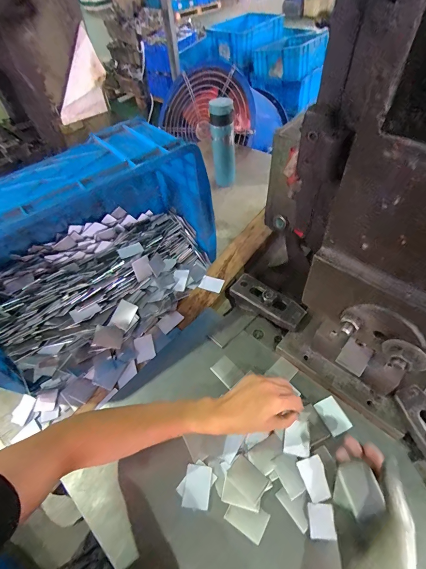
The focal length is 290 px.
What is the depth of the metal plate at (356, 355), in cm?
40.8
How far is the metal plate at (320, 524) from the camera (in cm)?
35.6
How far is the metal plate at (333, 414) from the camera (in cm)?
42.9
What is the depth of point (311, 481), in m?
0.380
